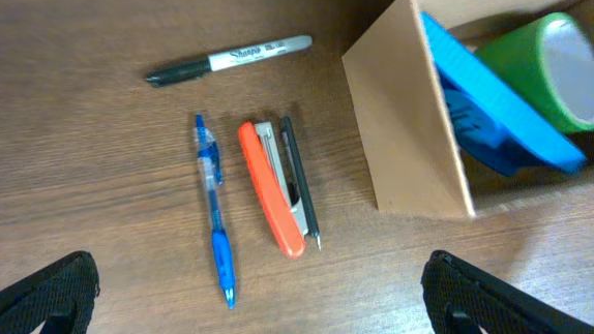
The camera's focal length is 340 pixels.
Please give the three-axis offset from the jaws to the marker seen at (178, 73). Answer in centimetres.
6.6 cm left, 1.0 cm up and 18.8 cm forward
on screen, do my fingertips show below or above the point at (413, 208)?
below
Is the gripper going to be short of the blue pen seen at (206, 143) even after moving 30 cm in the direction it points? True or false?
false
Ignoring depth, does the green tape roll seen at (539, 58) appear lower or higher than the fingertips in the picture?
higher
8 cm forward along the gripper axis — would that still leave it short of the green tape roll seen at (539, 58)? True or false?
true
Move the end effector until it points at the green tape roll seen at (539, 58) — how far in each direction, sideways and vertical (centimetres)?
18.9 cm right and 2.7 cm up
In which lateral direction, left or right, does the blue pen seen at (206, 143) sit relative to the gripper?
left
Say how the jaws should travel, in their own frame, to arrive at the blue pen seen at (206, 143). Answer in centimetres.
4.3 cm left, 3.7 cm down and 16.1 cm forward
